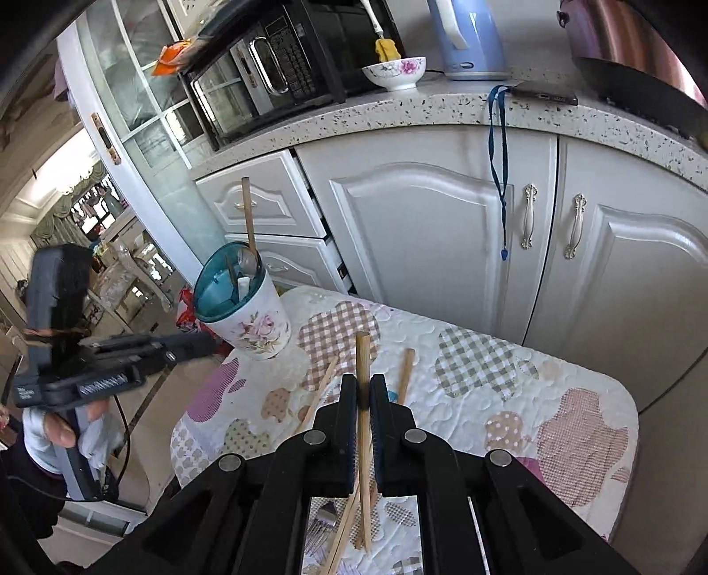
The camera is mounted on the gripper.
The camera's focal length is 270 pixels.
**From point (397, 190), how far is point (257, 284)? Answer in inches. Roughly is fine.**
11 in

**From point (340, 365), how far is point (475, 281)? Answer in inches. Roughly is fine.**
12 in

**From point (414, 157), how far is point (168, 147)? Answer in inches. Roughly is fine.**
31 in

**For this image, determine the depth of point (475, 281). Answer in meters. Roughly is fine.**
0.47 m

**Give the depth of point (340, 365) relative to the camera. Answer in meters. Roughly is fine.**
0.35 m

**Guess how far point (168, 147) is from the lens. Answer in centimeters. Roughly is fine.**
60 cm

